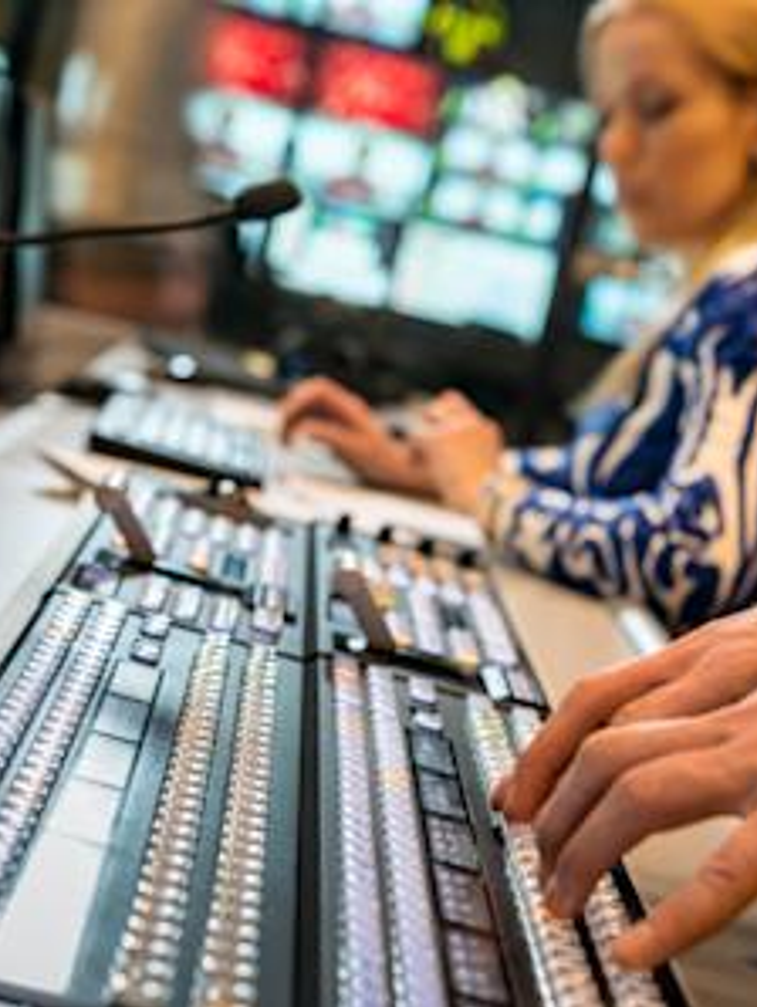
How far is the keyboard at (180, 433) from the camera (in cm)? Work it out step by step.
Edges: (96, 415), (273, 459)
True size ≈ 21.9 cm
Size in the image = √((273 - 96)² + (459 - 415)²) = 182 px
Focal length ≈ 1810 px
Distance from the camera = focal length × true size / size in the image = 1810 × 21.9 / 182 = 217.8 cm
